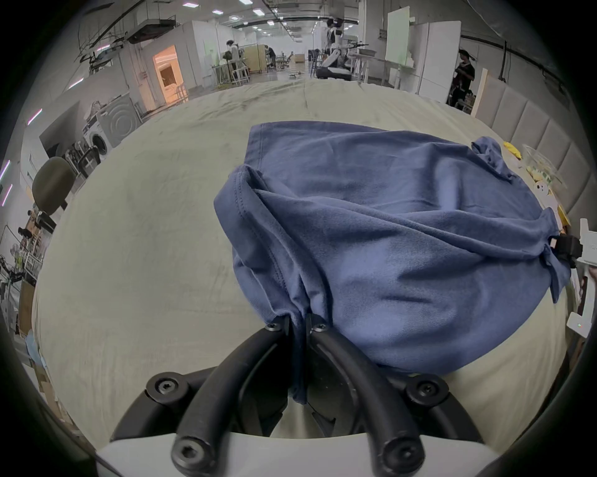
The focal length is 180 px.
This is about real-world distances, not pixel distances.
How much distance lies between the spot at x=166, y=167 and the spot at x=207, y=218, point to point? Answer in a sentence. That's roughly 158 mm.
Need depth of the spot at x=172, y=305 from the camera. Tell me briefly. 99 mm from the camera.
Distance of the spot at x=445, y=206 from the lens? Answer in a sentence. It's roughly 128 mm from the lens.
How far is the spot at x=291, y=270 from where the picture was taken? Tell me briefly. Roughly 105 mm.
